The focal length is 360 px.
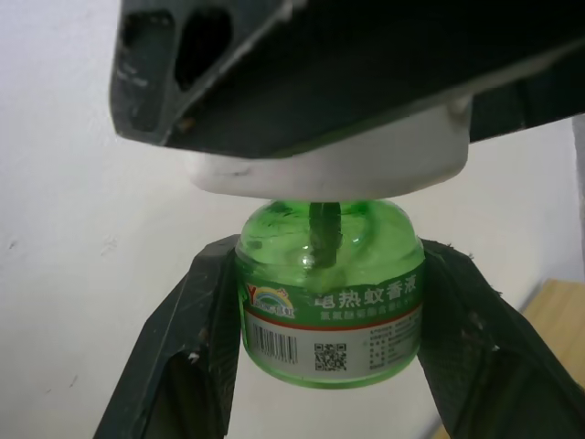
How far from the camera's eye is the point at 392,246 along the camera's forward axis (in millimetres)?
71

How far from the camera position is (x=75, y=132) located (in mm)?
146

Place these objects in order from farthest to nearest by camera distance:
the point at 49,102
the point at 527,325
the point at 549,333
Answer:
the point at 549,333 > the point at 49,102 > the point at 527,325

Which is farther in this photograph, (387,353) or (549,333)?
(549,333)

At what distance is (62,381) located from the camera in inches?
5.56

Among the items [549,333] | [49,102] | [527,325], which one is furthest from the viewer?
[549,333]

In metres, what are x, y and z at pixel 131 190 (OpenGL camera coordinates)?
(-0.072, 0.012, -0.158)

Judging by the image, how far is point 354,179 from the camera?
0.181ft

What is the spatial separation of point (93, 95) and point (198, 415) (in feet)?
0.460

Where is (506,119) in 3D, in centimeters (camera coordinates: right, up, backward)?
(5.0, 2.3, -8.4)

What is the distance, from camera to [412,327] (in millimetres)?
73

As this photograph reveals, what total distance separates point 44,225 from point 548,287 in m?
0.499

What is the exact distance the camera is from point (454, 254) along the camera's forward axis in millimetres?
76

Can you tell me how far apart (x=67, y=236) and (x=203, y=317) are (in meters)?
0.112

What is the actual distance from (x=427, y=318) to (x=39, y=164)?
0.485 feet

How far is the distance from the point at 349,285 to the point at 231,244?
0.101ft

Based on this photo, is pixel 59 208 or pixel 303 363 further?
pixel 59 208

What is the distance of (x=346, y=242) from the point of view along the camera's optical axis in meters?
0.070

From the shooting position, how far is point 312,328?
2.67 inches

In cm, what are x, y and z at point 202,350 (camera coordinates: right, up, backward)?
(-1.5, -2.1, -5.8)

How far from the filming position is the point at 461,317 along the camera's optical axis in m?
0.063

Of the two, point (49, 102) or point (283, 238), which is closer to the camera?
point (283, 238)

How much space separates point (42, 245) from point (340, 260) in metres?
0.128
